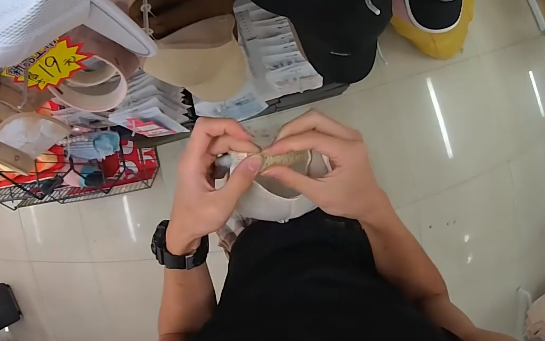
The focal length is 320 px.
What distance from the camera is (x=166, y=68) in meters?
0.45

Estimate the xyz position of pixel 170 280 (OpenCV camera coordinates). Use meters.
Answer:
(-0.125, 0.146, 0.386)

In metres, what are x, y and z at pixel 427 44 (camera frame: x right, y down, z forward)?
(0.716, -0.521, 1.259)

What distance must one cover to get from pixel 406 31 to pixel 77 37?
124.0cm

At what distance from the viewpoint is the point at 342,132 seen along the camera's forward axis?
32.8 cm

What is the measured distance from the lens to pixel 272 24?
732mm

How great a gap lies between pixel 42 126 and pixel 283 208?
531 mm

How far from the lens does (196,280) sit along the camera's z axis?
0.40 metres

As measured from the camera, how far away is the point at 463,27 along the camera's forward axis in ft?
3.91

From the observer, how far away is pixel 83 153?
2.718ft

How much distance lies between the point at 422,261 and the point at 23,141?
29.65 inches

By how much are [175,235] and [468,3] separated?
1379 mm

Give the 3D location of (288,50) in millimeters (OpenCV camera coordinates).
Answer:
(41, -285, 737)

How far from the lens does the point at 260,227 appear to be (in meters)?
0.63

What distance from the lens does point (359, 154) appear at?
324mm

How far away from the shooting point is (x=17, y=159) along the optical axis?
1.709ft

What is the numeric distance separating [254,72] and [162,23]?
50.1cm
